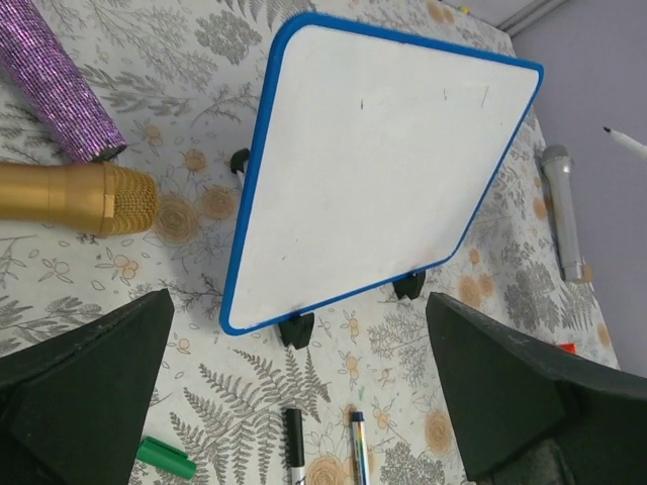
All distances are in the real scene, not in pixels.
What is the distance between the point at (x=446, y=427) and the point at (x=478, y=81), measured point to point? Close to 32.9 cm.
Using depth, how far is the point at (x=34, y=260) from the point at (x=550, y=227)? I get 72.5 cm.
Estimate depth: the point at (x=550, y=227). Somewhere near 72.9 cm.
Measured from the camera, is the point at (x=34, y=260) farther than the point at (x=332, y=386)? Nope.
